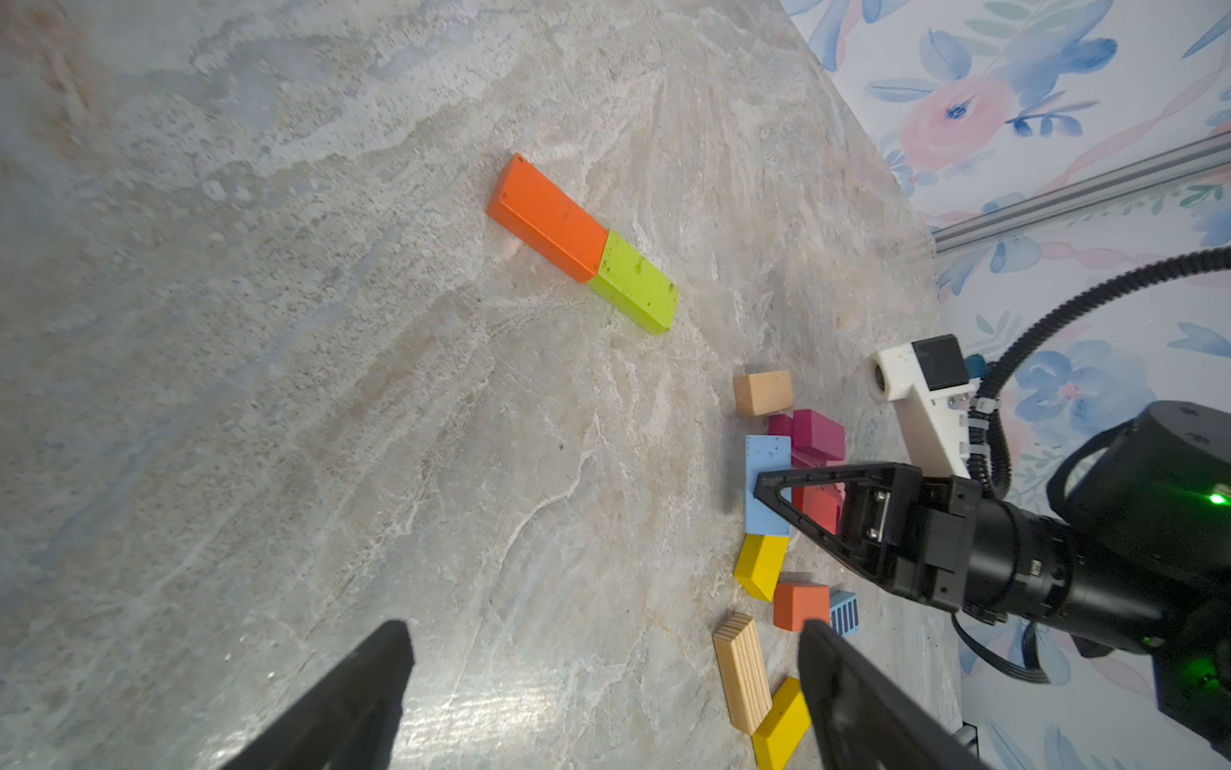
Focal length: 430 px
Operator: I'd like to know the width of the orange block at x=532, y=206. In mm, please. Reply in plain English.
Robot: In reality, the orange block at x=532, y=206 is 32 millimetres wide.
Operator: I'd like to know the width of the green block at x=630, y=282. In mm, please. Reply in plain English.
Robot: In reality, the green block at x=630, y=282 is 34 millimetres wide.
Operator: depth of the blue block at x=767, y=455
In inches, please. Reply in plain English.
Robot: In camera coordinates, the blue block at x=767, y=455 has a depth of 12.0 inches.
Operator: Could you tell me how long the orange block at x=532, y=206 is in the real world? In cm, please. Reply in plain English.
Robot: From one end to the other, the orange block at x=532, y=206 is roughly 6.2 centimetres.
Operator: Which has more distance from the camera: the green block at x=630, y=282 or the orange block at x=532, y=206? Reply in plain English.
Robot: Between the orange block at x=532, y=206 and the green block at x=630, y=282, the greater distance from the camera belongs to the green block.
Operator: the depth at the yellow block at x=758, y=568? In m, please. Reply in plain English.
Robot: The distance from the camera to the yellow block at x=758, y=568 is 0.298 metres.
